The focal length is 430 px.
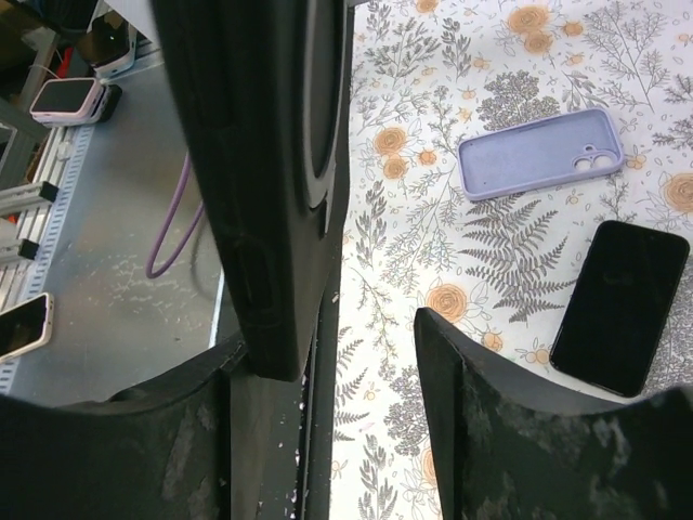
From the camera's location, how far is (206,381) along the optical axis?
0.083 meters

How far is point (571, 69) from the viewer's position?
462 mm

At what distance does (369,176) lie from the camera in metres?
0.507

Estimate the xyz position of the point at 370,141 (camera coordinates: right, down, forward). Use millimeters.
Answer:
(25, -152, 525)

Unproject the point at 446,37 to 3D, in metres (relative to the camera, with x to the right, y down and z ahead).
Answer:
(0.123, -0.292, 0.541)

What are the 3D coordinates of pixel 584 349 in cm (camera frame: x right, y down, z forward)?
(19.8, 7.2, 35.6)

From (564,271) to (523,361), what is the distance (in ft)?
0.303

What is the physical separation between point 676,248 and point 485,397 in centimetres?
38.2

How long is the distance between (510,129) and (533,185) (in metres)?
0.074

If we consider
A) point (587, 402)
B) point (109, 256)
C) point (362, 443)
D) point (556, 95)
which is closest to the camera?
point (587, 402)

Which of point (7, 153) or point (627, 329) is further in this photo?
point (7, 153)

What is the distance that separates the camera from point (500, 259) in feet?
1.362

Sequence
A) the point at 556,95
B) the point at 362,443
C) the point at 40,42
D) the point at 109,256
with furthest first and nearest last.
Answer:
the point at 40,42 > the point at 109,256 > the point at 556,95 > the point at 362,443

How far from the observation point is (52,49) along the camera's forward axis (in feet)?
7.133

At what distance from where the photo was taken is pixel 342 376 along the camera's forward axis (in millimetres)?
430

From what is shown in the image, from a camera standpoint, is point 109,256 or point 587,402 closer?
point 587,402

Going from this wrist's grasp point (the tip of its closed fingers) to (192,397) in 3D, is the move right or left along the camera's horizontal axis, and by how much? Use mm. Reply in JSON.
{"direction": "left", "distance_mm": 26}

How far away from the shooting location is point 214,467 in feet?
0.254

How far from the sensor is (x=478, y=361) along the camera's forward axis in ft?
0.309

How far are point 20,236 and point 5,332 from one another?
182 mm

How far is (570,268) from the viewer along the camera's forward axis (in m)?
0.389

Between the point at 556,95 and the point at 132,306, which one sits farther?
the point at 132,306

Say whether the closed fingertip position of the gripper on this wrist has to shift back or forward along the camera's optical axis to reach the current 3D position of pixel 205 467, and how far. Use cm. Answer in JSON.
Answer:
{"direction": "back", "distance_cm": 7.6}

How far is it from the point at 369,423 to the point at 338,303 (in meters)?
0.127

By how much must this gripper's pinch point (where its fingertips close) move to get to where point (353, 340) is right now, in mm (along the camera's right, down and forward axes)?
(5, 59, 290)

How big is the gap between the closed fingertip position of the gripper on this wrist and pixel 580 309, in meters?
0.299

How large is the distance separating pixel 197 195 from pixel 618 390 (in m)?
0.541
